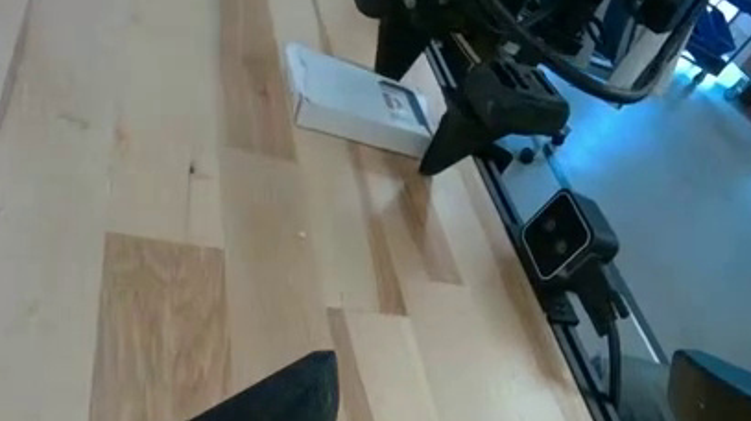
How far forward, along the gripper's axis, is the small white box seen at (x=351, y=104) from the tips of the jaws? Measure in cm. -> 28.1
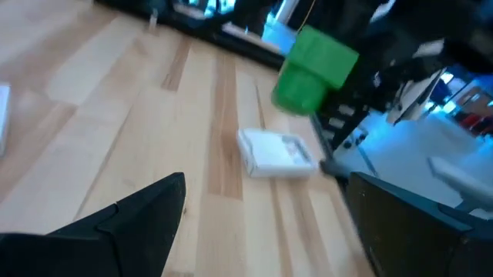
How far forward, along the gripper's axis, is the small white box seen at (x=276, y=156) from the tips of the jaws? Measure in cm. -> 17.2
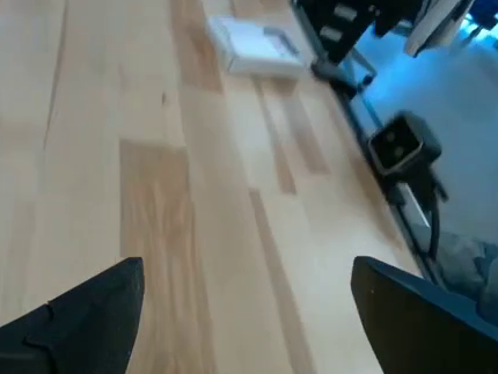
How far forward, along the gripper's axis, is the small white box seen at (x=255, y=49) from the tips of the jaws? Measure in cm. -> 28.2
